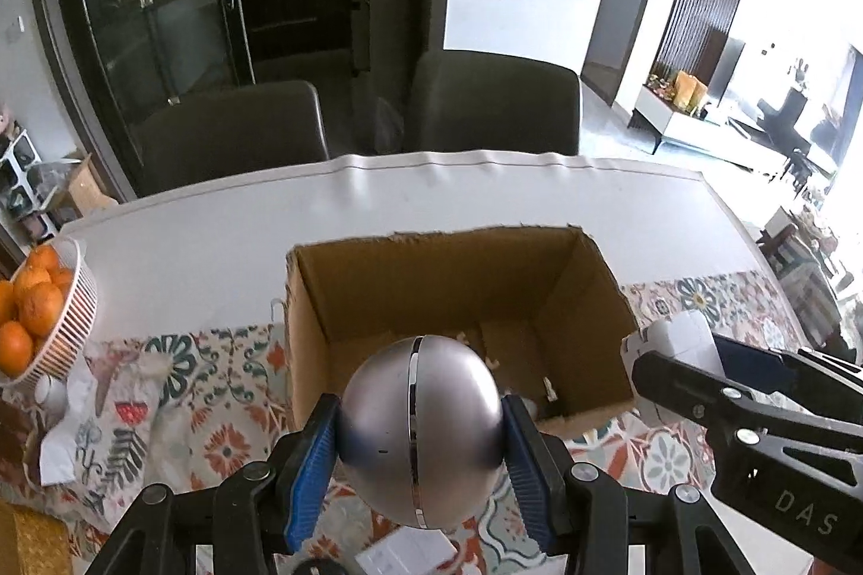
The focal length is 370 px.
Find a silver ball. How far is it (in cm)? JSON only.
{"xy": [425, 468], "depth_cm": 9.3}
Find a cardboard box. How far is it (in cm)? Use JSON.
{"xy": [534, 296], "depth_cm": 34.5}
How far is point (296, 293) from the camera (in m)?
0.237
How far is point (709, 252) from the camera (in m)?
0.492
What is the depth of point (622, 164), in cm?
59.9
